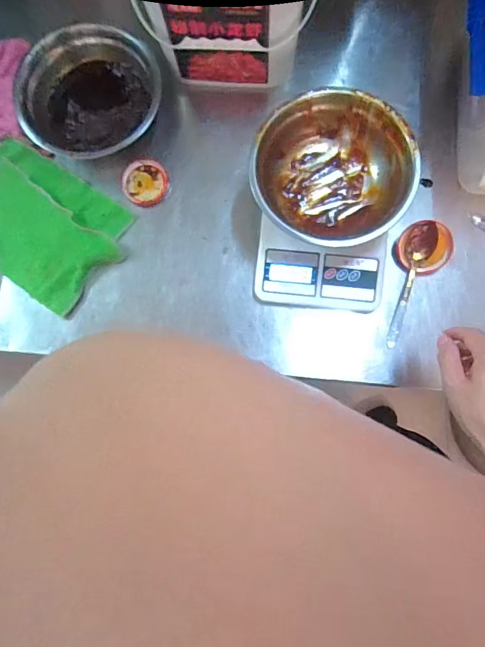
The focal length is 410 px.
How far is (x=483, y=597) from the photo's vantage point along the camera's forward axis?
34.0 centimetres

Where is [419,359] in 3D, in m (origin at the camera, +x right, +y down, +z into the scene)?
(0.220, 0.045, 0.514)

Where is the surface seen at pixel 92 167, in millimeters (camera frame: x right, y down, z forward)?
(-208, -216, 572)

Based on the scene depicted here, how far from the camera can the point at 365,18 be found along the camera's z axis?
0.641 metres

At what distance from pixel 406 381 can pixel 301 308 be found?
0.157 metres

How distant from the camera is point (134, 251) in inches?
21.63

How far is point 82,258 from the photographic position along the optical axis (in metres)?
0.543

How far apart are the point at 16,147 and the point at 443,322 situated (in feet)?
2.028

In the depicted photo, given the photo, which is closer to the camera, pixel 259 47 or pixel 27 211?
pixel 259 47

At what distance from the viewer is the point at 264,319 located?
532 millimetres

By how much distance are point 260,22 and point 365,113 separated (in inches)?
6.12

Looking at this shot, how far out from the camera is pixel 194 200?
0.560 m

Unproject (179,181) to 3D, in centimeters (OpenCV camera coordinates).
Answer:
(-8.6, -19.6, 56.9)

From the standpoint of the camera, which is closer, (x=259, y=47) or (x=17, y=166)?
(x=259, y=47)

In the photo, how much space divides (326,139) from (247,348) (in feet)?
0.918

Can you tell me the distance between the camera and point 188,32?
18.99 inches

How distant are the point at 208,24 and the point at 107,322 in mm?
372

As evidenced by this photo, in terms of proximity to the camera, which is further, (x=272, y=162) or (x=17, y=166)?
(x=17, y=166)

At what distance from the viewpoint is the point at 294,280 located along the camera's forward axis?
0.524 meters

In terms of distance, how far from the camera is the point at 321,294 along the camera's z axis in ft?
1.713

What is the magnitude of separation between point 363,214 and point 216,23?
0.274 metres
